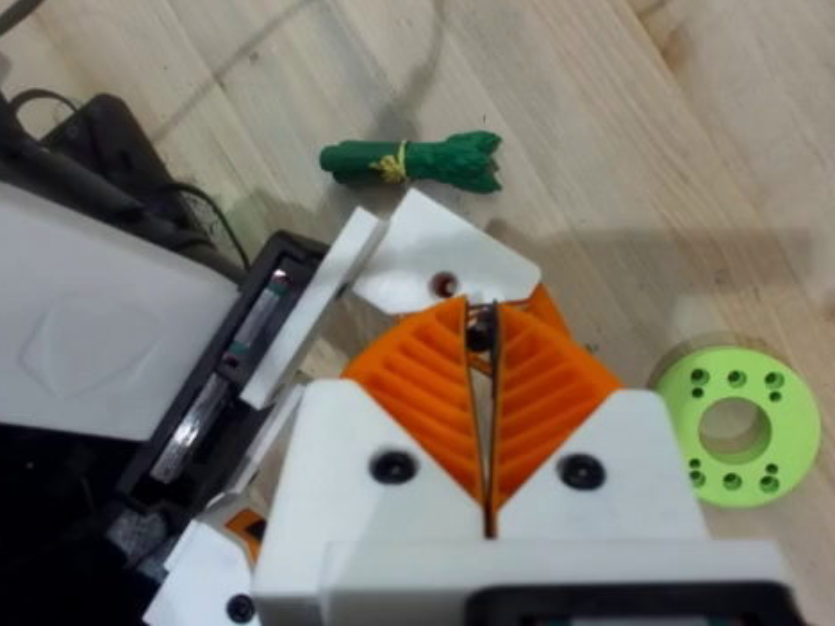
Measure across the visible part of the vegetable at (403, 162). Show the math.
True size ≈ 10.0 cm
Endpoints: (320, 162), (495, 162)
Size in pixels = 495 - 320 = 175 px
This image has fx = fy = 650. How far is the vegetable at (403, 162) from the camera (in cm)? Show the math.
Depth = focal length × true size / size in pixels = 650 × 10.0 / 175 = 37.1 cm
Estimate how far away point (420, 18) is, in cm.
37.8
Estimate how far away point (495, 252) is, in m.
0.21
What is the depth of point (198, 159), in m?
0.41
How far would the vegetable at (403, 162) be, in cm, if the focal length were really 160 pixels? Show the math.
Depth = focal length × true size / size in pixels = 160 × 10.0 / 175 = 9.1 cm
